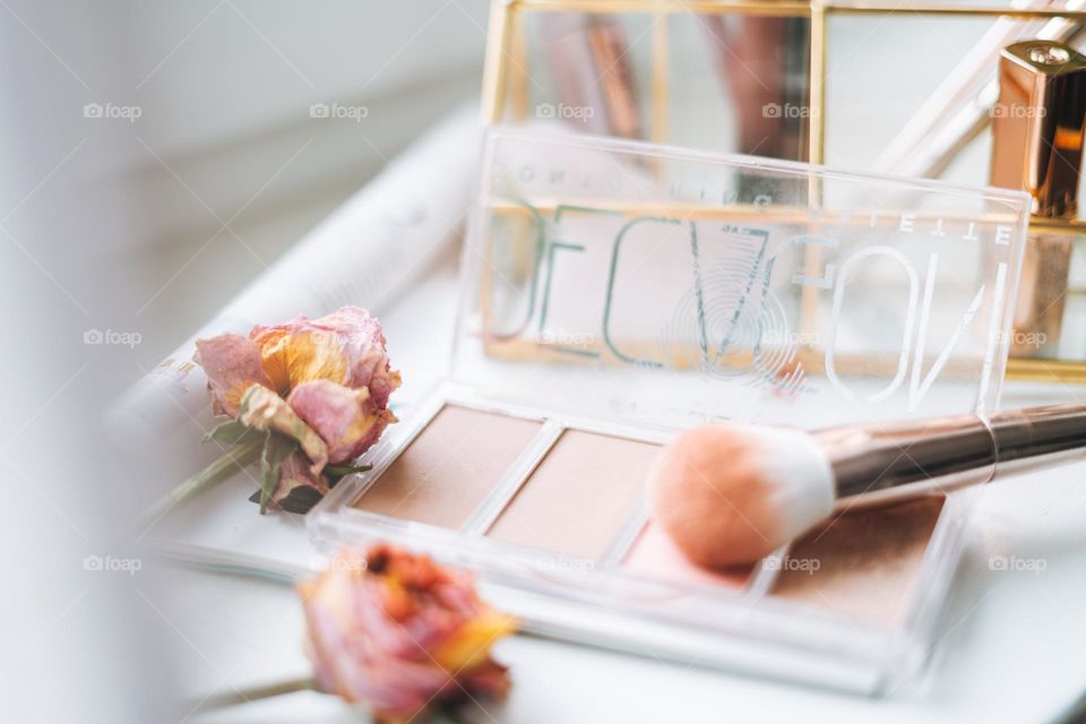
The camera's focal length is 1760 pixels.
Q1. Quick one: depth of the dried rose near x=303, y=395?
A1. 37.7 centimeters

Q2. Can you tell whether the brush bristles is broader than 7 centimeters? Reply YES or NO.
A2. NO

Q3. Before I pick it up, is the palette compact case wider than 30 centimeters? Reply YES or NO.
A3. NO

Q4. What would the clear plastic palette lid near x=733, y=283 measure tip to tip?
A4. 12.9 centimeters

Q5. If you measured from the camera, would the clear plastic palette lid near x=733, y=283 or the brush bristles be closer?
A5. the brush bristles

Q6. If you measured straight from the clear plastic palette lid near x=733, y=283 to the dried rose near x=303, y=395 with a ruler, what would you get?
A6. 10.7 centimeters

